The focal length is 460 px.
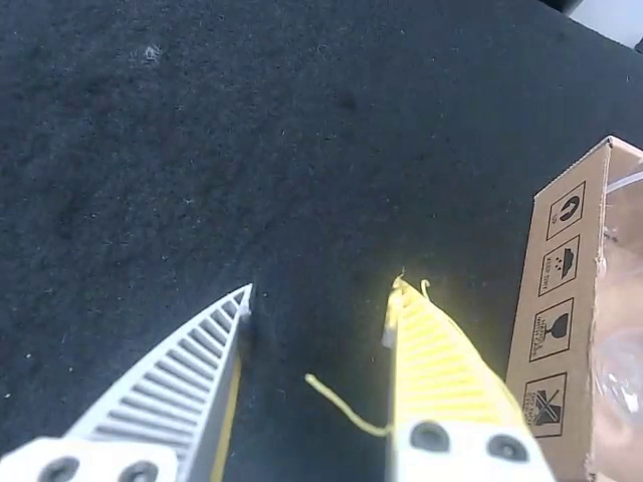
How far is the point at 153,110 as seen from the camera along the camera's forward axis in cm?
21.6

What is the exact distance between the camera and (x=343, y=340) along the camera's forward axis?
0.188 metres

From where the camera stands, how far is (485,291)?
21.3 centimetres

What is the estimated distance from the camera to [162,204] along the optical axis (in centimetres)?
19.6

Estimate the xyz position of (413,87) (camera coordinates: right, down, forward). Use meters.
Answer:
(0.059, -0.083, 0.261)

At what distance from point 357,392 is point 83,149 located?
0.154 metres

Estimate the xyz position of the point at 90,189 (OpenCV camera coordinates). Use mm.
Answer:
(-91, -19, 192)

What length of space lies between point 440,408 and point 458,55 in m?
0.249

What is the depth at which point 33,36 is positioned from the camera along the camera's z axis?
0.221 m

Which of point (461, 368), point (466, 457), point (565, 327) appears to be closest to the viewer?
point (466, 457)

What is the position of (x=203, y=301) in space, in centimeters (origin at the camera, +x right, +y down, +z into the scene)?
(-4.2, 2.7, 18.1)

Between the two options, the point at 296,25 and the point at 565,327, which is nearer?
the point at 565,327

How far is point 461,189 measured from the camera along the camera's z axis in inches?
9.32

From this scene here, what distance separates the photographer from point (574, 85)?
0.294 metres

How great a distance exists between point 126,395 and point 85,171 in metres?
0.136

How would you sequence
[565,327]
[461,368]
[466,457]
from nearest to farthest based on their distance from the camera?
[466,457], [461,368], [565,327]

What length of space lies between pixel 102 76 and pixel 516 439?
0.730 ft

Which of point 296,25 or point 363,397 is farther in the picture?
point 296,25

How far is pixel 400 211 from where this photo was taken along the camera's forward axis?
8.75 inches

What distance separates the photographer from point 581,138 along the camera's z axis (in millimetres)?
274

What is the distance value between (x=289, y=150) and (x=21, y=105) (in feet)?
0.394

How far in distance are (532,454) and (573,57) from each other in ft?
1.024

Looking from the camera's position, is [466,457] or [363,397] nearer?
[466,457]
